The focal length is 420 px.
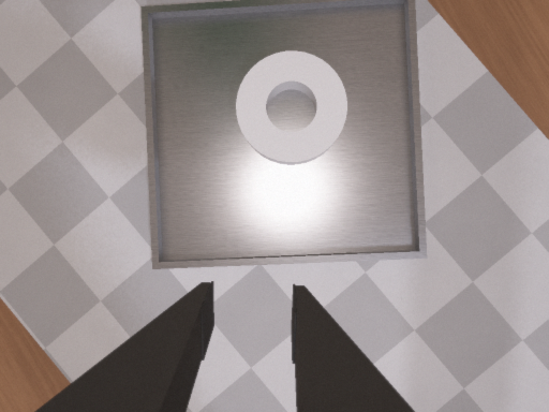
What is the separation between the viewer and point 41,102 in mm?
292

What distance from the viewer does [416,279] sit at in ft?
0.928

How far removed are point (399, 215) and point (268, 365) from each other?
13.5 centimetres

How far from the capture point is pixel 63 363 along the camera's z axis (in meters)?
0.291

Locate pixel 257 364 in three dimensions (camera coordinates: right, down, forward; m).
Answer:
(-0.011, 0.108, 0.286)

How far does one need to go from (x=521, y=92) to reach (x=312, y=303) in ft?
0.814

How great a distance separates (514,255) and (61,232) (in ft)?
1.010

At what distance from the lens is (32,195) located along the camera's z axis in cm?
29.2

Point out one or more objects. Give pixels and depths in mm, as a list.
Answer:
- tray (257, 194): 283 mm

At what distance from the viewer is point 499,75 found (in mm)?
283

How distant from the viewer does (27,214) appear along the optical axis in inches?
11.50

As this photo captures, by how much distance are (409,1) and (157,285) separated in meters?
0.252

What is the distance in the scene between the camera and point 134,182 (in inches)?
11.40

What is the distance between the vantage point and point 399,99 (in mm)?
280

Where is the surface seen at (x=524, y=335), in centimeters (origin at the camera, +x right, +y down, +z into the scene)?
(16.7, 8.6, 28.0)
